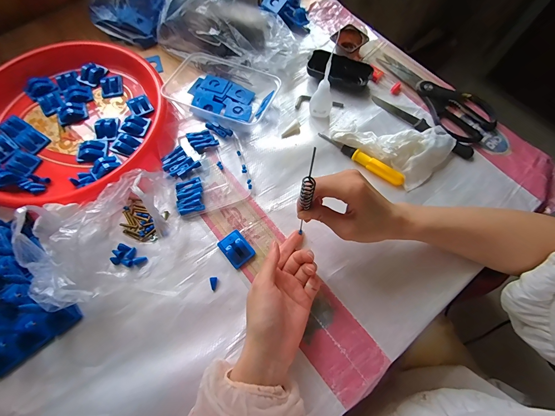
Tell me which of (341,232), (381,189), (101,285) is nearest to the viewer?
(341,232)

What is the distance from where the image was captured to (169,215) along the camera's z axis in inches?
15.21

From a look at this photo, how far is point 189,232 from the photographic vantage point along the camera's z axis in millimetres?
379

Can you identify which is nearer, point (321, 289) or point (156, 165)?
point (321, 289)

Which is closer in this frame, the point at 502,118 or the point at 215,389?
the point at 215,389

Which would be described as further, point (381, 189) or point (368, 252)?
point (381, 189)

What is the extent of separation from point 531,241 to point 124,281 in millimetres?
498

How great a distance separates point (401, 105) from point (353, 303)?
338mm

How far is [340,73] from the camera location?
1.570 feet

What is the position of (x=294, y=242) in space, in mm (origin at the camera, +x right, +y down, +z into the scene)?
(23, 46, 362)

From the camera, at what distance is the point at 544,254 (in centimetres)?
31.6

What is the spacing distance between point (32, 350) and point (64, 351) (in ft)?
0.116

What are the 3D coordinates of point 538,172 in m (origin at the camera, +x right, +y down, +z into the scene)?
(0.403, -0.055, 0.420)

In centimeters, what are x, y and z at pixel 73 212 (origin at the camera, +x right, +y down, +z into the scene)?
(-26.9, 0.6, 35.9)

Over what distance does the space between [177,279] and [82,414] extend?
0.540 ft

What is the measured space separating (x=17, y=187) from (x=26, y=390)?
263mm

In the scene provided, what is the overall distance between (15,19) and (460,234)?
2.849 ft

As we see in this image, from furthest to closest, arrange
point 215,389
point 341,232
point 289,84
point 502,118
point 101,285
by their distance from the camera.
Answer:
point 502,118, point 289,84, point 101,285, point 341,232, point 215,389

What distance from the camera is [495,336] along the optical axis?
0.546 meters

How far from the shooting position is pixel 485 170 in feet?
1.386

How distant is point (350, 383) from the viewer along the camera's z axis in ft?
1.017

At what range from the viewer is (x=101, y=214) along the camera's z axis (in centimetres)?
33.2

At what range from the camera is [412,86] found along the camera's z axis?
47.5cm
